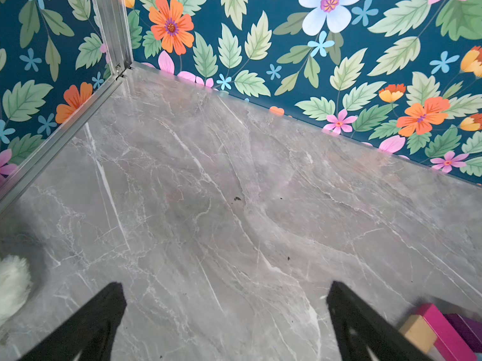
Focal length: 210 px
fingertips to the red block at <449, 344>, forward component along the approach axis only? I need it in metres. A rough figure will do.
0.08 m or so.
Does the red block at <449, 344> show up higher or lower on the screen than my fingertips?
The red block at <449, 344> is lower in the picture.
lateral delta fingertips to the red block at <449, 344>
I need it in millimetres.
Close to 261 mm right.
